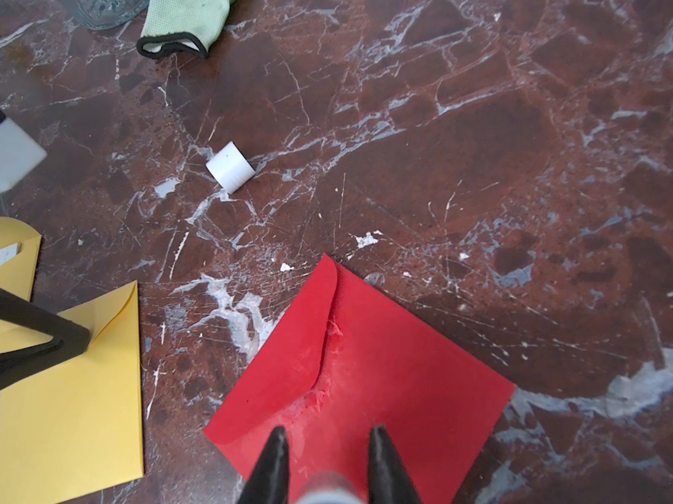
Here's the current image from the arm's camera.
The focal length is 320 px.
<question>If this photo is mirrored horizontally, which side of the white cap at (231, 170) will the red envelope be on, right or left?</question>
<answer>left</answer>
<question>Scanning the photo from the right edge inward, does the red envelope show up later than the white cap at (231, 170)?</question>
<answer>no</answer>
<question>Once the picture is rotated 180 degrees, which would have the smaller top-origin y pixel value, the red envelope or the white cap at (231, 170)?</question>
<answer>the red envelope</answer>
